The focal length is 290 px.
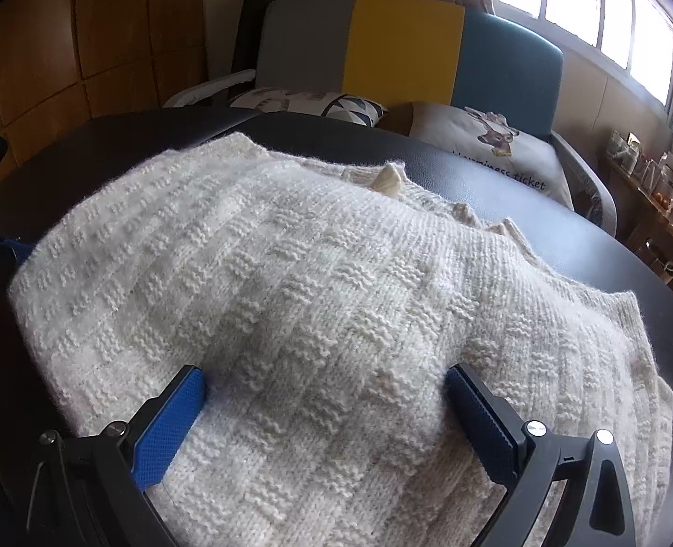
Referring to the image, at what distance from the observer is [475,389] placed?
8.3cm

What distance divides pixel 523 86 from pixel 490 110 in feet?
0.527

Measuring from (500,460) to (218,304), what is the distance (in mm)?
115

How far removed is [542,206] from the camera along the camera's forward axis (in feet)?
0.871

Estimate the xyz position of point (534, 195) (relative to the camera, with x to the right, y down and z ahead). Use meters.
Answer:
(0.244, -0.098, 0.282)

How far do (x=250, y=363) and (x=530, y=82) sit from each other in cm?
106.7

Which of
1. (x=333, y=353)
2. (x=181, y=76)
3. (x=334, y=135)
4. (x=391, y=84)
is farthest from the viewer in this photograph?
(x=181, y=76)

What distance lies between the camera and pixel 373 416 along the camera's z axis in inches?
3.48

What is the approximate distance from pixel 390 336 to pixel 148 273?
0.114 m

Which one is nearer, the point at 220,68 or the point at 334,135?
the point at 334,135

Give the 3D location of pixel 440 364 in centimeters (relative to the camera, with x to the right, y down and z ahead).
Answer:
(4.0, 3.5, 10.1)

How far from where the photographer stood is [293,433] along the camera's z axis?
8.7 centimetres

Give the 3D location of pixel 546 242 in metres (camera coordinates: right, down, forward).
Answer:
(0.199, -0.031, 0.217)

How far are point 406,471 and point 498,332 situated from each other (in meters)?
0.068

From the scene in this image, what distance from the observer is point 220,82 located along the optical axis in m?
0.766

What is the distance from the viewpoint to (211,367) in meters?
0.099

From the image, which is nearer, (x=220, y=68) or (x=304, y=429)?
(x=304, y=429)

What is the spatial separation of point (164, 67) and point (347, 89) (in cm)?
97.8

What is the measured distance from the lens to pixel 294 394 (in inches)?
3.60

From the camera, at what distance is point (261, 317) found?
0.342 feet

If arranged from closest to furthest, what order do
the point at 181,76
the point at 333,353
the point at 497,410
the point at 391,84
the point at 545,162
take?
the point at 497,410 < the point at 333,353 < the point at 545,162 < the point at 391,84 < the point at 181,76

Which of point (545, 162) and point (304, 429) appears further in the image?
point (545, 162)

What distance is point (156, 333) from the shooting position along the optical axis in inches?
4.20
